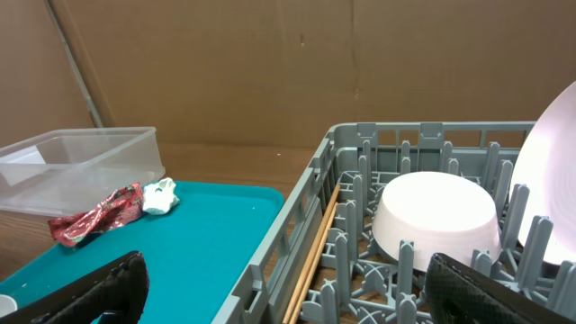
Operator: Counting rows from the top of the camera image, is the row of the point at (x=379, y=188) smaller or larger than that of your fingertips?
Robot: smaller
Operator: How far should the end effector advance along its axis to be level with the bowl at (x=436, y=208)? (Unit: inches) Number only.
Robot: 5.8
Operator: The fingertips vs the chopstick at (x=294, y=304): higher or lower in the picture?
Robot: higher
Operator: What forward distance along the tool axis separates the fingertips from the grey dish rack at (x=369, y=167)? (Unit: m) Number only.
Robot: 0.330
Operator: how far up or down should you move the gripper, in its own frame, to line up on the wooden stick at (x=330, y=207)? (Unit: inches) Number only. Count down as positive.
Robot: 5.9
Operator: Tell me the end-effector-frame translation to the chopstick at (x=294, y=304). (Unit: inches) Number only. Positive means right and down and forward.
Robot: [0.3, 6.1, 4.4]
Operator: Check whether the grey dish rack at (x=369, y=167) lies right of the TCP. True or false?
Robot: true
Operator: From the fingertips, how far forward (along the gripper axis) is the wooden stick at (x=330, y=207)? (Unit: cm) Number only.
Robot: 26.1
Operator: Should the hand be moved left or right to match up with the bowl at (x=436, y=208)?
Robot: right
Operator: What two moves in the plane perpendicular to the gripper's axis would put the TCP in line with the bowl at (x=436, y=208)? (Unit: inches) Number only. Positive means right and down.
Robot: [5.3, 3.0]
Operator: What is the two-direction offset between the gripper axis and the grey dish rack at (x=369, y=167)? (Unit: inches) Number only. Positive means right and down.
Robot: [5.0, 4.9]
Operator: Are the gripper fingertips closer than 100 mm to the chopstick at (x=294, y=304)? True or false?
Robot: false
